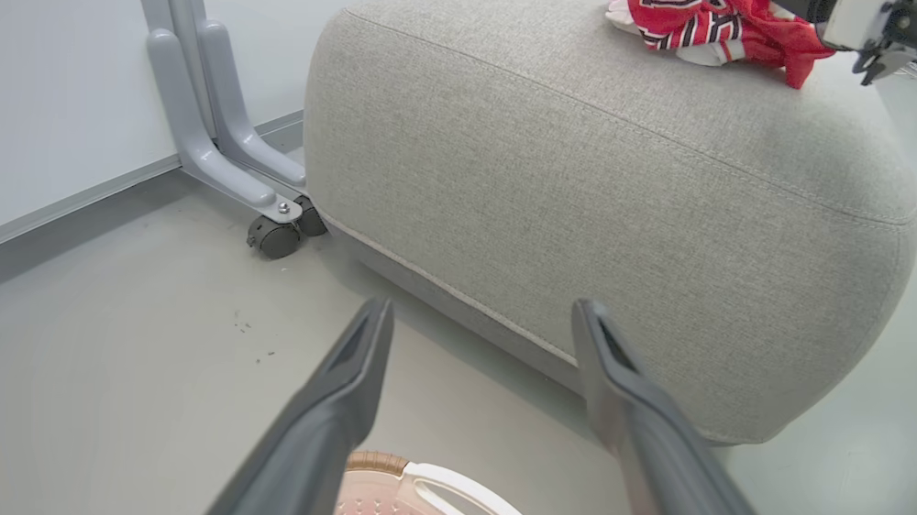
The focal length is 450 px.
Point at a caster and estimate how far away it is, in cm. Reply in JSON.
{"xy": [271, 236], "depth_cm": 57.8}
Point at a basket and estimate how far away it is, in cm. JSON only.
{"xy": [393, 509], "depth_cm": 31.8}
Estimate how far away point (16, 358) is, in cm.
44.2
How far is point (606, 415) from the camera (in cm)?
8.6
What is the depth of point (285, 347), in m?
0.51
